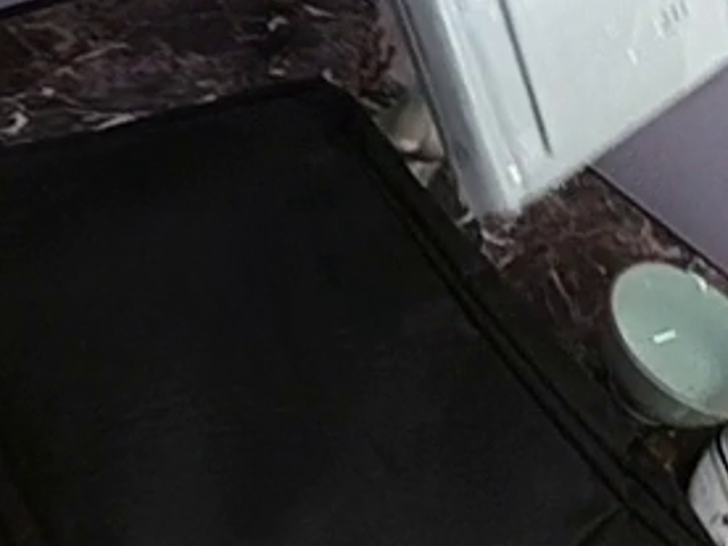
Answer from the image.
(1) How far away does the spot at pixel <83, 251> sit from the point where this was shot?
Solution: 38.3 centimeters.
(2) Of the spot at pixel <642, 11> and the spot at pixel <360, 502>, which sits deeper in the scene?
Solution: The spot at pixel <360, 502>.
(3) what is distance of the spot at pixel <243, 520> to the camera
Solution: 35.5 centimeters.
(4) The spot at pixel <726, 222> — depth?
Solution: 75.1 centimeters.
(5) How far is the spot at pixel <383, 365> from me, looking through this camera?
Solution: 43.3 centimeters.
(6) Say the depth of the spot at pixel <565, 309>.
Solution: 60.0 centimeters.
